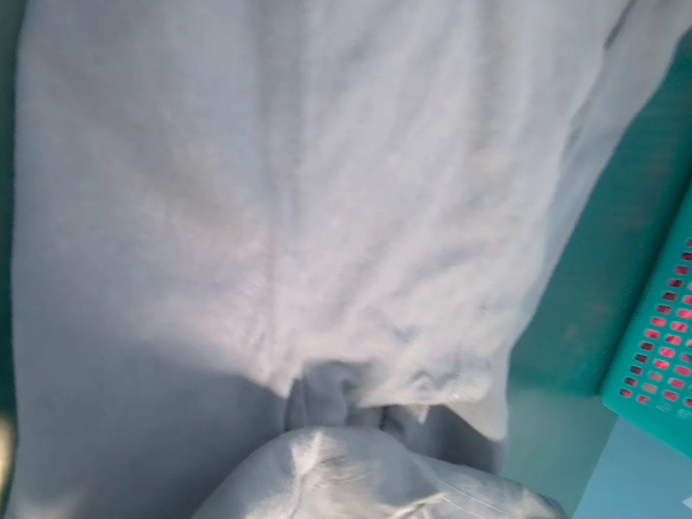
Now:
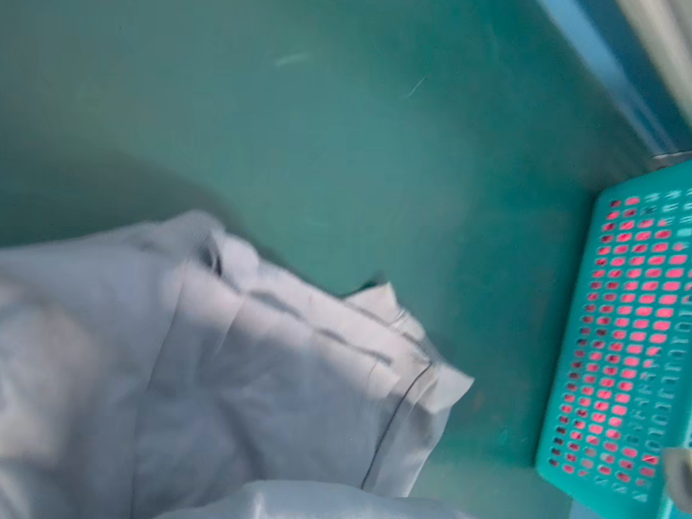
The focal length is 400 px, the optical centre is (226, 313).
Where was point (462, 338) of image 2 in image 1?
[569, 261]
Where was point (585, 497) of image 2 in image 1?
[660, 429]
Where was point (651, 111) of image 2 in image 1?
out of view
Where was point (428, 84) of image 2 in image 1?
out of view
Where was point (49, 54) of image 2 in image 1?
out of view
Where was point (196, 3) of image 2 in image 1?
out of view
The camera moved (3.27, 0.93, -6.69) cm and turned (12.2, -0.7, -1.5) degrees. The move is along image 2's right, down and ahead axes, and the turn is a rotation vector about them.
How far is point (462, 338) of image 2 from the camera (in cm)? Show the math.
In image 1: (569, 261)
Lens distortion: small
Without the rotation = (569, 261) rotated by (-12.2, 0.7, 1.5) degrees = (577, 356)
Disparity in x = 577 - 462 = 115 px
Pixels from centre = 577 - 226 = 351 px
Depth = (focal length · move right - pixels from centre · move ahead) / disparity = (400 · 3.27 - 351 · (-6.69)) / 115 = (1308 - (-2348.19)) / 115 = 3656.19 / 115 = 31.8 cm
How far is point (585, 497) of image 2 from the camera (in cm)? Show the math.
In image 1: (660, 429)
Lens distortion: small, but non-square pixels can throw off triangulation
Depth by eye ≈ 37.1 cm
